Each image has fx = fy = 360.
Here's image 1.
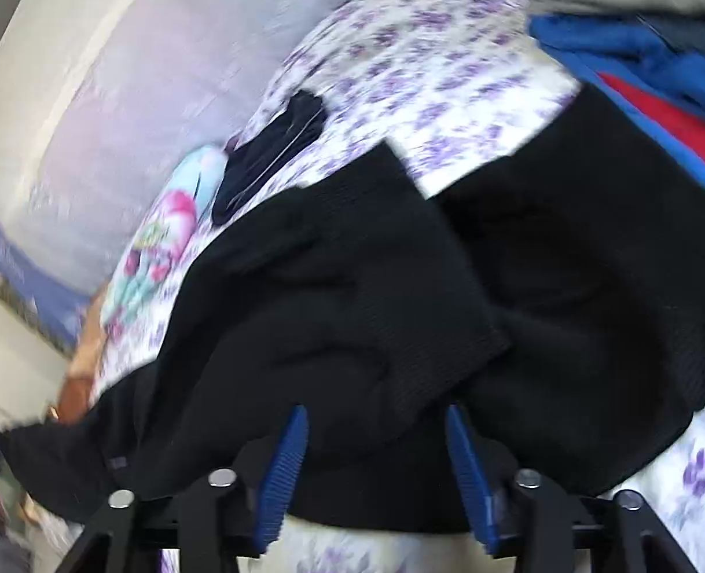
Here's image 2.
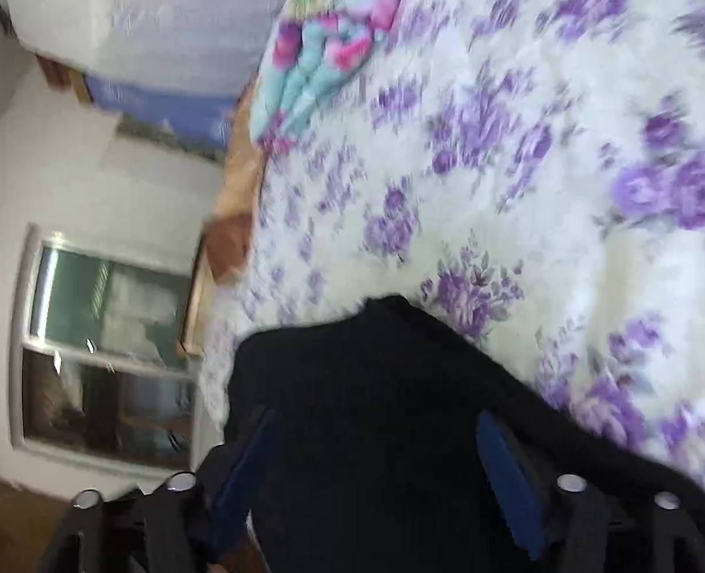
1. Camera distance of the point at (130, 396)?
1612 millimetres
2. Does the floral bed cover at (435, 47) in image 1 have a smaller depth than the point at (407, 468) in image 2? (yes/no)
no
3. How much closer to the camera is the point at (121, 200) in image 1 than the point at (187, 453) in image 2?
721 millimetres
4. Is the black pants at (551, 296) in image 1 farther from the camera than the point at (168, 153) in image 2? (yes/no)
no
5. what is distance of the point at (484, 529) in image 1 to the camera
57 millimetres
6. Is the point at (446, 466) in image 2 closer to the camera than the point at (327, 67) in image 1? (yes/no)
yes
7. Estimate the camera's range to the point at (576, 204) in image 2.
106 millimetres
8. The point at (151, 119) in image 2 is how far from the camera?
1411 millimetres
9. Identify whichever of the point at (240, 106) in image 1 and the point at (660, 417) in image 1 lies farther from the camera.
the point at (240, 106) in image 1
